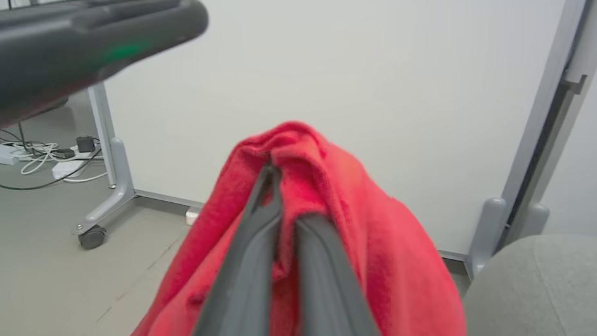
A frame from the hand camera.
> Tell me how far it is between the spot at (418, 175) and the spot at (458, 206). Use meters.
~0.110 m
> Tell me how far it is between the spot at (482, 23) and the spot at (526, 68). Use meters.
~0.111 m
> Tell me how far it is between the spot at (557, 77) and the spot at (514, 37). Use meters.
~0.105 m
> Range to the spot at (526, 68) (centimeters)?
Approximately 52.6 cm.
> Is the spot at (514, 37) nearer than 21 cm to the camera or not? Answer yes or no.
No
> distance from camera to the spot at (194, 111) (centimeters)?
Close to 74.1 cm.
